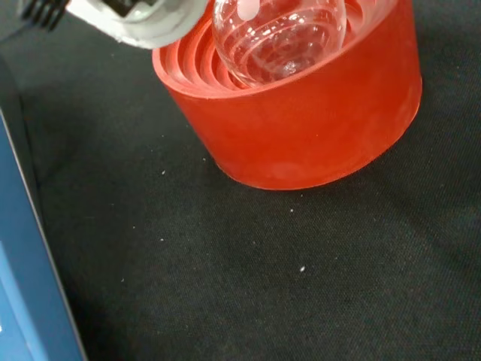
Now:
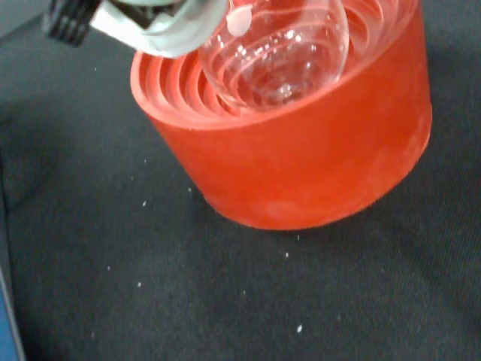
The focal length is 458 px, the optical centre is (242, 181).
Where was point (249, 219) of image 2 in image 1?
[258, 180]
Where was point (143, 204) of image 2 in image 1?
[163, 172]
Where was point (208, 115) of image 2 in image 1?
[221, 89]
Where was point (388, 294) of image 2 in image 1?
[378, 238]
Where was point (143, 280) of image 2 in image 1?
[165, 236]
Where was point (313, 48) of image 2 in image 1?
[315, 29]
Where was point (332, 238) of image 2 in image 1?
[331, 194]
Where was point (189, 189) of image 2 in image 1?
[204, 159]
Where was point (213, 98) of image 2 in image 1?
[226, 75]
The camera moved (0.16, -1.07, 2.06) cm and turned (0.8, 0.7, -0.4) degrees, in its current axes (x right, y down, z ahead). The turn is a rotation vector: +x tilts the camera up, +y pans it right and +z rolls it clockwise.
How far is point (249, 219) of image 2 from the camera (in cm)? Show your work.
Same point in image 1: (258, 180)
Lens distortion: small
With the camera's turn undone = (258, 180) rotated by (-0.8, -0.7, 0.4) degrees = (252, 186)
Parallax in y = 186 − 219 = -33 px
Pixels from centre = 186 − 181 = 5 px
Depth = (focal length × move down − pixels from centre × move ahead) ÷ parallax = (458 × (-1.07) − 5 × 2.06) ÷ (-33) = (-490.06 − 10.3) ÷ (-33) = -500.36 ÷ (-33) = 15.2 cm
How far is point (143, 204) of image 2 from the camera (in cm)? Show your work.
Same point in image 1: (163, 172)
Lens distortion: small
With the camera's turn undone = (163, 172) rotated by (-0.8, -0.7, 0.4) degrees = (157, 178)
Parallax in y = 178 − 204 = -26 px
Pixels from centre = 178 − 181 = -3 px
Depth = (focal length × move down − pixels from centre × move ahead) ÷ parallax = (458 × (-1.07) − (-3) × 2.06) ÷ (-26) = (-490.06 − (-6.18)) ÷ (-26) = -483.88 ÷ (-26) = 18.6 cm
